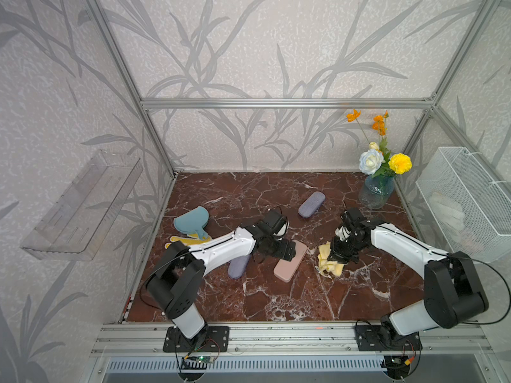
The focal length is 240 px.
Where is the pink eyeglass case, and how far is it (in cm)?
(285, 269), 87.8 cm
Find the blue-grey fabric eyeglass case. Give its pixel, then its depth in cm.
(237, 266), 87.7 cm
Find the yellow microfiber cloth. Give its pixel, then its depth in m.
(325, 266), 0.816 m
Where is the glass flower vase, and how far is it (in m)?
(375, 190), 1.008 m
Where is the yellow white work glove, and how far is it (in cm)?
(192, 238), 97.9 cm
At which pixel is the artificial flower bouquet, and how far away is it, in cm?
(388, 166), 86.1 cm
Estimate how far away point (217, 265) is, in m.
0.521
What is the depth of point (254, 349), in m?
0.741
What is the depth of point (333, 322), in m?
0.797
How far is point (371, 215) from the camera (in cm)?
106.7
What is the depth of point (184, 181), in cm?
121.0
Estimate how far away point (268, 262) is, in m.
0.927
